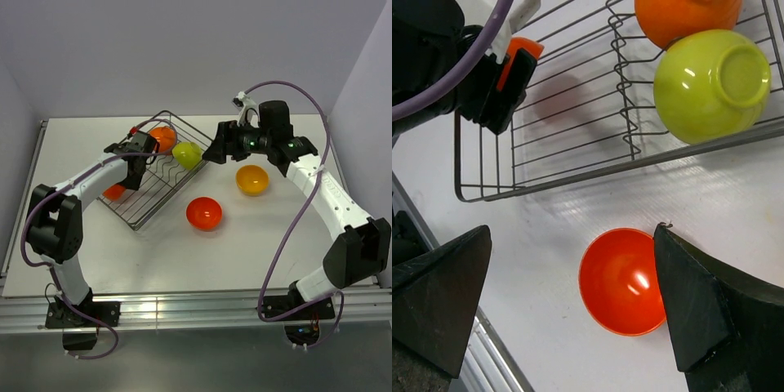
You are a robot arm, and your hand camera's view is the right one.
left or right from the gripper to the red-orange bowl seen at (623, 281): right
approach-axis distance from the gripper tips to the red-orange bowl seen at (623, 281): 8.3 cm
